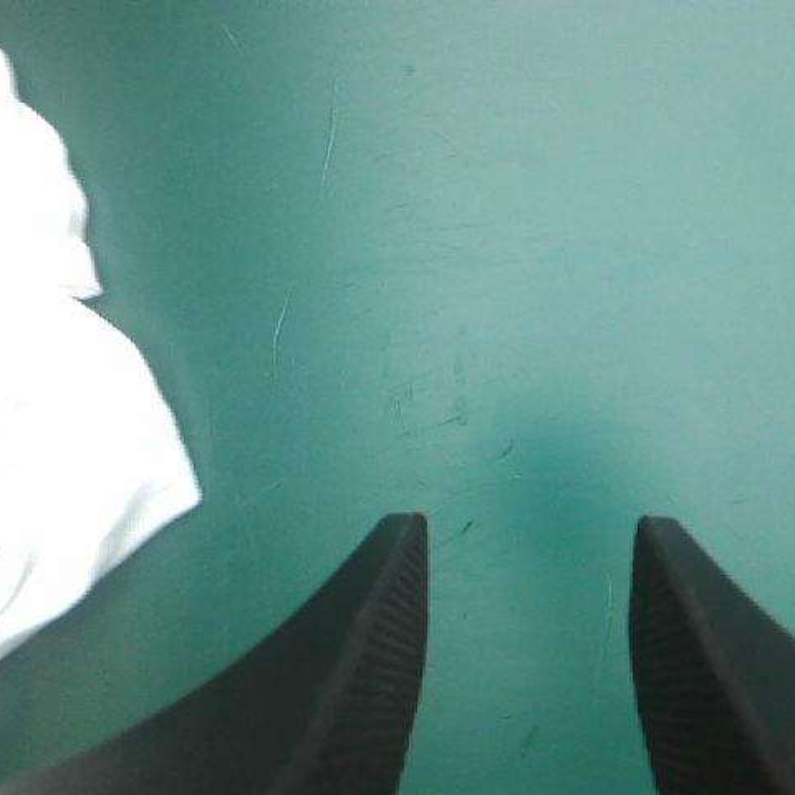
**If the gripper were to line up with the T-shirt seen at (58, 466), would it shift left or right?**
Left.

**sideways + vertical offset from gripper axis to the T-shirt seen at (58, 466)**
Left by 16.8 cm and down by 6.8 cm.

